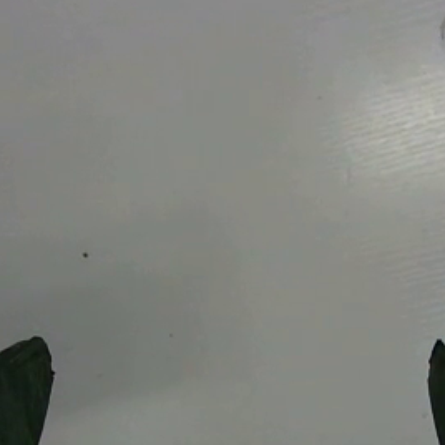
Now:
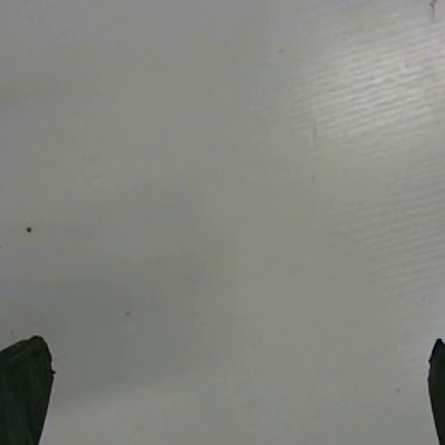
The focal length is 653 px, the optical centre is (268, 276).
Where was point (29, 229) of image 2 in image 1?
[85, 255]
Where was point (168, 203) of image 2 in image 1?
[212, 234]
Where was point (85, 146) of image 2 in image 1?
[139, 181]
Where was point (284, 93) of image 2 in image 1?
[322, 136]
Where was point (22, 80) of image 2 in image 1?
[85, 121]
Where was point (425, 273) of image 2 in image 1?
out of view
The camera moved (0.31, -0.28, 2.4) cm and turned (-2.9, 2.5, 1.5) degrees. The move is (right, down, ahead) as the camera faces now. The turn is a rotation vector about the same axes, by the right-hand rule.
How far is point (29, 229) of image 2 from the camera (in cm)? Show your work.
In image 1: (85, 255)
Lens distortion: small
Without the rotation = (85, 255) rotated by (2.9, -2.5, -1.5) degrees = (52, 227)
Parallax in x = 52 - 29 = 23 px
Pixels from centre = 52 - 268 = -216 px
Depth = (focal length * move right - pixels from centre * move ahead) / parallax = (653 * 0.31 - (-216) * 2.4) / 23 = (202.43 - (-518.4)) / 23 = 720.83 / 23 = 31.3 cm
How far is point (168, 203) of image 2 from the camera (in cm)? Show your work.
In image 1: (212, 234)
Lens distortion: small
Without the rotation = (212, 234) rotated by (2.9, -2.5, -1.5) degrees = (181, 202)
Parallax in x = 181 - 168 = 13 px
Pixels from centre = 181 - 268 = -87 px
Depth = (focal length * move right - pixels from centre * move ahead) / parallax = (653 * 0.31 - (-87) * 2.4) / 13 = (202.43 - (-208.8)) / 13 = 411.23 / 13 = 31.6 cm
